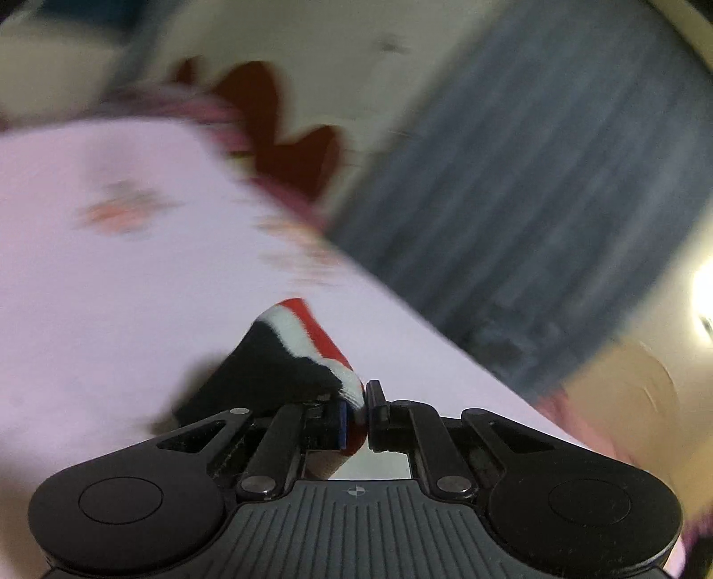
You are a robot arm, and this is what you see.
In this photo, of the spot at x=383, y=126 and the spot at x=157, y=208, the one closer to the camera is the spot at x=157, y=208.
The spot at x=231, y=188 is at a depth of 0.5 metres.
From the lens, the spot at x=616, y=290 is about 1.3 metres away.
The nearer to the camera, of the spot at x=580, y=176 and the spot at x=543, y=356, is the spot at x=580, y=176.
The spot at x=613, y=145 lies at roughly 1.1 metres from the camera.
Between the spot at x=613, y=145 and the spot at x=231, y=188, the distance is 1.7 metres.
The actual distance between the spot at x=157, y=208 and the spot at x=383, y=126 is close to 1.4 metres.
